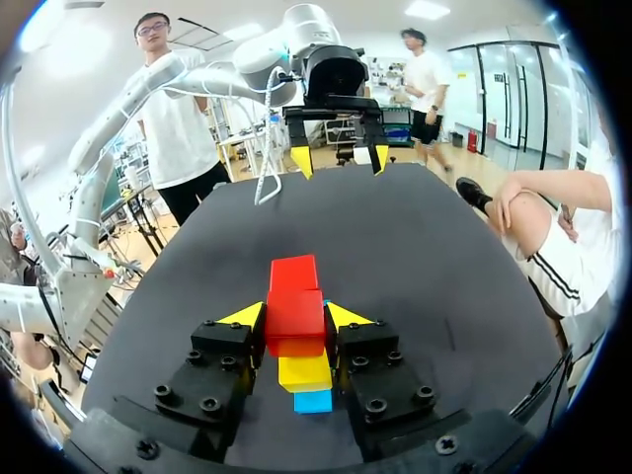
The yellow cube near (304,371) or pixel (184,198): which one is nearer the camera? yellow cube near (304,371)
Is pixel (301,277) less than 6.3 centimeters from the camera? no
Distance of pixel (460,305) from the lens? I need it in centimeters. 18.7
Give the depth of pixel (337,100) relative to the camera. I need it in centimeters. 24.0
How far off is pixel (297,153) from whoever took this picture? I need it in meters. 0.233
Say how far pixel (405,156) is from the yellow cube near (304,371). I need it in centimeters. 353.9
